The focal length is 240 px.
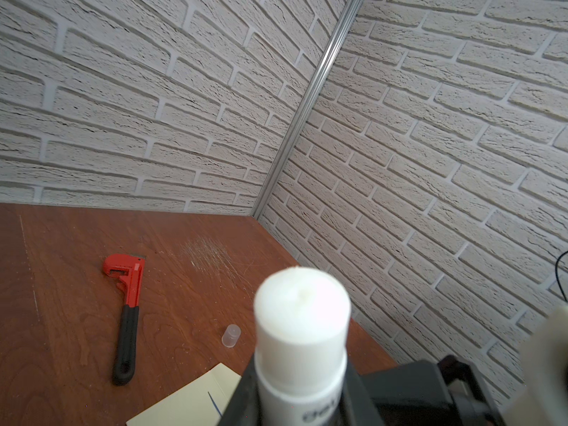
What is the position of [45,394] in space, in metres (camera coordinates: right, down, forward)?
(-0.254, 0.182, 0.266)

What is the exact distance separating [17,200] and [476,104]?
985 millimetres

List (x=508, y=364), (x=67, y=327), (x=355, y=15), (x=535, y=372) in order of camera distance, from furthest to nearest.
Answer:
(x=355, y=15) → (x=508, y=364) → (x=67, y=327) → (x=535, y=372)

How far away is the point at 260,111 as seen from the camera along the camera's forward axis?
755mm

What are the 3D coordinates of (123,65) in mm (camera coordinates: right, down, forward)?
(-310, -267, 498)

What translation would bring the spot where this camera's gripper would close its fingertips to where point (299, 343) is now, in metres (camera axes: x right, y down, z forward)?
(-0.002, -0.028, -0.041)

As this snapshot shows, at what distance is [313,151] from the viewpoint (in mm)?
829

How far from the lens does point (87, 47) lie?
17.92 inches

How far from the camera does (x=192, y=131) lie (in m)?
0.655

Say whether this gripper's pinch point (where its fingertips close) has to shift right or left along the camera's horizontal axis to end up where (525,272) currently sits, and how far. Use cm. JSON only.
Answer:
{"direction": "right", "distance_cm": 51.9}

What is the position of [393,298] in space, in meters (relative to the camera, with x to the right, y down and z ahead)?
(0.310, 0.226, 0.645)

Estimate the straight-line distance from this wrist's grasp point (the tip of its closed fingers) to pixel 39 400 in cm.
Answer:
33.6

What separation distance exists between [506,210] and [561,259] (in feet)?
0.420

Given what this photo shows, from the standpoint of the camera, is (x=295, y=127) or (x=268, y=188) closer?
(x=295, y=127)

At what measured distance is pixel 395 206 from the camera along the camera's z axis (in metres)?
0.650

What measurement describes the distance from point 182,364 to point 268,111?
0.665 meters

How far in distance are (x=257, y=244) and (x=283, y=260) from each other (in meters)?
0.095

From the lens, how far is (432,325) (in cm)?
58.5

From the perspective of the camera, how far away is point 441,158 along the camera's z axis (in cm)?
58.4

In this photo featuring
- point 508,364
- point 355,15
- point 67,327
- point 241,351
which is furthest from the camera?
point 355,15

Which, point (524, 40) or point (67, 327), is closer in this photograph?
point (67, 327)

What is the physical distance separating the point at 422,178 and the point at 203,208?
658 mm

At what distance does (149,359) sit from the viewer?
1.115ft

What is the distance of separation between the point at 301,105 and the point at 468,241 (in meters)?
0.633

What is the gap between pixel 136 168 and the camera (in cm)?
60.8

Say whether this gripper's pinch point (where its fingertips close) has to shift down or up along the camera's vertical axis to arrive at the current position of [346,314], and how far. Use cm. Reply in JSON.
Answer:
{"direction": "up", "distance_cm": 3.1}

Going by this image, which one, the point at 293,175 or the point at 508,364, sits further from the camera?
the point at 293,175
